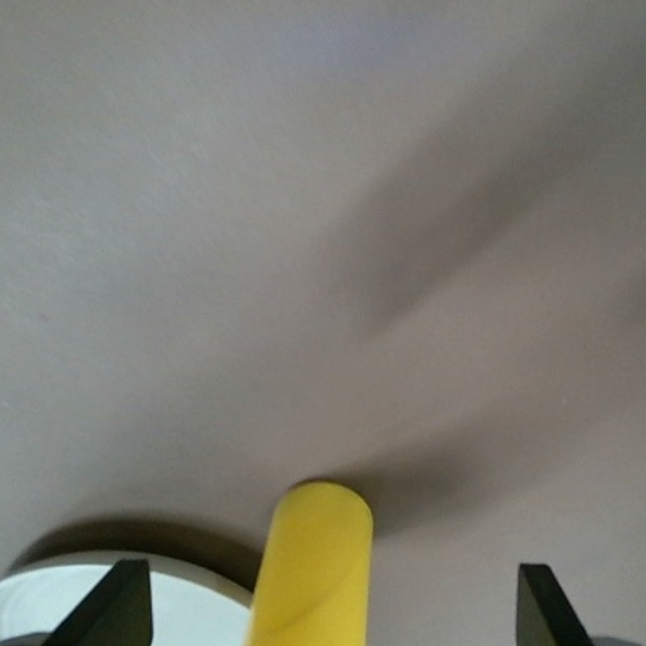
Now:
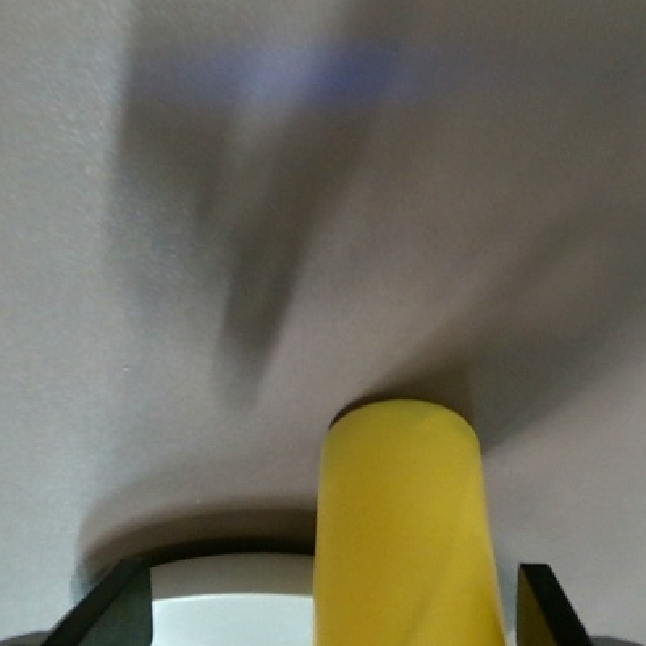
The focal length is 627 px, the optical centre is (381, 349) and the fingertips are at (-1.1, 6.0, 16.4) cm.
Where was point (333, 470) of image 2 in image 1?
[284, 522]
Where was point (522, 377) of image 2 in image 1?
[411, 496]
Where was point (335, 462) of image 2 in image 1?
[287, 516]
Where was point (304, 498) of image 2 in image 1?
[246, 533]
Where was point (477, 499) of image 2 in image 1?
[364, 569]
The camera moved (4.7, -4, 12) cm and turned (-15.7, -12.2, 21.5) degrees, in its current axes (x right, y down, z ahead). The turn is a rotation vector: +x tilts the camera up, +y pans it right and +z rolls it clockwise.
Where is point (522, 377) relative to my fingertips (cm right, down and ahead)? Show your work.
In image 1: (411, 496)
Lens distortion: small
With the camera's turn undone = (411, 496) rotated by (15.7, 12.2, -21.5) degrees = (565, 280)
Shift in y = 280 − 377 = -97 px
Pixels from centre = 280 − 349 = -69 px
Depth = (focal length × move down − pixels from centre × move ahead) ÷ shift = (627 × (-4) − (-69) × 12) ÷ (-97) = (-2508 − (-828)) ÷ (-97) = -1680 ÷ (-97) = 17.3 cm
Right of the camera = (x − centre x) × depth ÷ focal length = (522 − 381) × 17.3 ÷ 627 = 3.9 cm
Down from the camera = (y − centre y) × depth ÷ focal length = (377 − 349) × 17.3 ÷ 627 = 0.8 cm
From the fingertips = (right, down, depth) − fingertips = (3.9, 0.8, 17.3) − (-1.1, 6.0, 16.4) = (5.0, -5.2, 0.9) cm
Between the fingers? no
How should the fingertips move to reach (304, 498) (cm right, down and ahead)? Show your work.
In image 1: (246, 533)
Lens distortion: small
With the camera's turn undone = (246, 533) rotated by (15.7, 12.2, -21.5) degrees = (423, 368)
Shift in y = 368 − 498 = -130 px
Pixels from centre = 368 − 349 = 19 px
Depth = (focal length × move down − pixels from centre × move ahead) ÷ shift = (627 × (-4) − 19 × 12) ÷ (-130) = (-2508 − 228) ÷ (-130) = -2736 ÷ (-130) = 21.0 cm
Right of the camera = (x − centre x) × depth ÷ focal length = (304 − 381) × 21.0 ÷ 627 = -2.6 cm
Down from the camera = (y − centre y) × depth ÷ focal length = (498 − 349) × 21.0 ÷ 627 = 5.0 cm
From the fingertips = (right, down, depth) − fingertips = (-2.6, 5.0, 21.0) − (-1.1, 6.0, 16.4) = (-1.5, -1.0, 4.6) cm
Between the fingers? no
